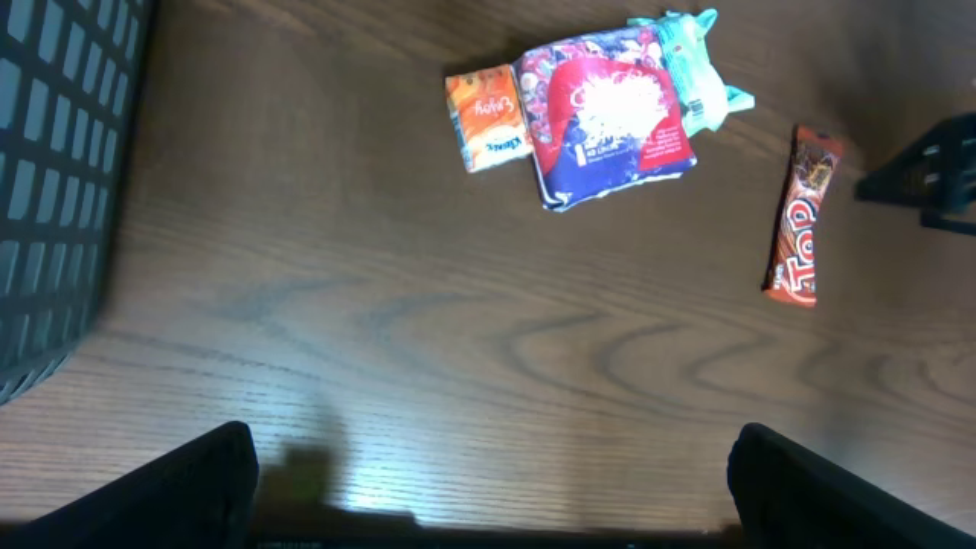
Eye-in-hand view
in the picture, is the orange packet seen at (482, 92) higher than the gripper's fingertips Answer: Yep
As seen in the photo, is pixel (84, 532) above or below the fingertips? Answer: Below
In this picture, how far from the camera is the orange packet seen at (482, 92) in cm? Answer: 38.5
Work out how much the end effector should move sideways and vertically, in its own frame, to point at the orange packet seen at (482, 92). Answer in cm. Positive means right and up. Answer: (-0.7, 3.1)
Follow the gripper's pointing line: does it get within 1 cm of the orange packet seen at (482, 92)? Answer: Nope
